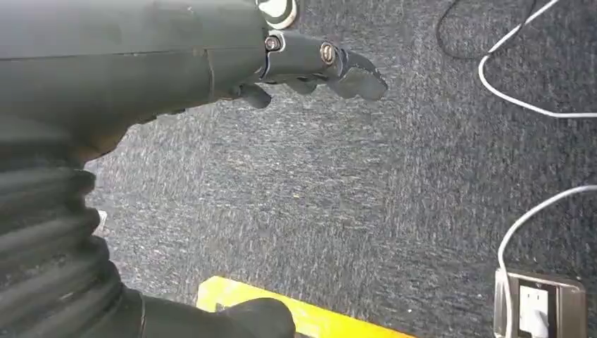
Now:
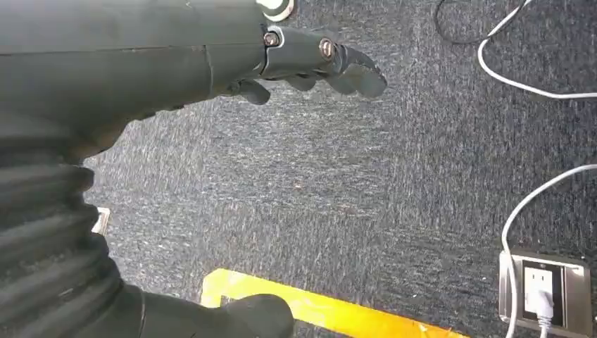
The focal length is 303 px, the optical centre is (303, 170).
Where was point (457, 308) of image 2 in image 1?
[452, 325]
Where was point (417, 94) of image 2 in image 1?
[417, 108]
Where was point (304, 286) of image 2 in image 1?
[299, 297]
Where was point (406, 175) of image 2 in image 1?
[404, 189]
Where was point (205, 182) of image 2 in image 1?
[203, 188]
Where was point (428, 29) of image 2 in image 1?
[429, 42]
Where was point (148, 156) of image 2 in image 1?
[146, 160]
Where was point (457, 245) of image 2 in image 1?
[453, 261]
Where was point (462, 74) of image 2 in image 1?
[462, 89]
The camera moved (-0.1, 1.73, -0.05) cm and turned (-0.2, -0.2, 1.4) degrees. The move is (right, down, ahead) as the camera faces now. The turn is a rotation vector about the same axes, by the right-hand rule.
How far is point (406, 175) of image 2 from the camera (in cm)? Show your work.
Match in image 1: (404, 189)
Lens distortion: small
Without the rotation = (404, 189) rotated by (0.2, 0.2, -1.4) degrees = (406, 185)
Parallax in y = 185 − 175 = 10 px
Pixels from centre = 185 − 170 = 15 px
Depth = (focal length × move down − pixels from centre × move ahead) ÷ parallax = (303 × 1.73 − 15 × (-0.05)) ÷ 10 = (524.19 − (-0.75)) ÷ 10 = 524.94 ÷ 10 = 52.5 cm
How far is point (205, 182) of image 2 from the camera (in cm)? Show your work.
Match in image 1: (203, 188)
Lens distortion: small
Without the rotation = (203, 188) rotated by (0.2, 0.2, -1.4) degrees = (205, 189)
Parallax in y = 189 − 182 = 7 px, too small to triangulate
Depth by eye ≈ 70.9 cm
